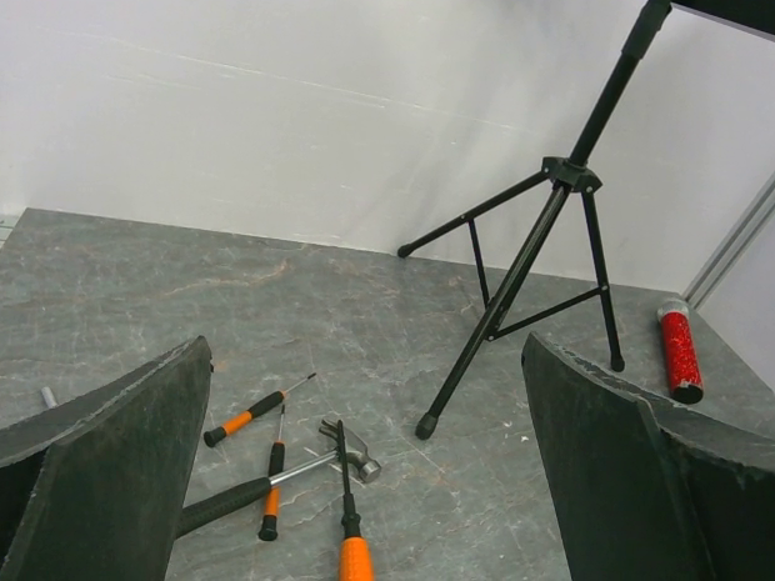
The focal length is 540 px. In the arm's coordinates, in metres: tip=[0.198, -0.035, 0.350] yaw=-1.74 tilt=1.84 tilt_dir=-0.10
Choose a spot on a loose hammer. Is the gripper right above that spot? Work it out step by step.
Loose hammer: pixel (290, 475)
Spot straight below the gripper: below the picture
Offset right in the picture: about 0.011 m
Offset up in the picture: about 0.190 m
Picture right, in the arm's axes = (cos(yaw), sin(yaw)) = (cos(-1.74), sin(-1.74)) = (-0.168, -0.986)
Picture up, in the arm's axes = (-sin(yaw), cos(yaw)) = (0.986, -0.168)
Move = offset right * picture right + offset up * picture up = 0.011 * (-0.168, -0.986) + 0.190 * (0.986, -0.168) = (0.185, -0.043) m
New position = tip + move = (0.198, -0.035) + (0.185, -0.043) = (0.383, -0.078) m
Distance to move = sqrt(0.185^2 + (-0.043)^2) = 0.190 m
Lined up (within 0.02 m)? 0.190 >= 0.02, so no
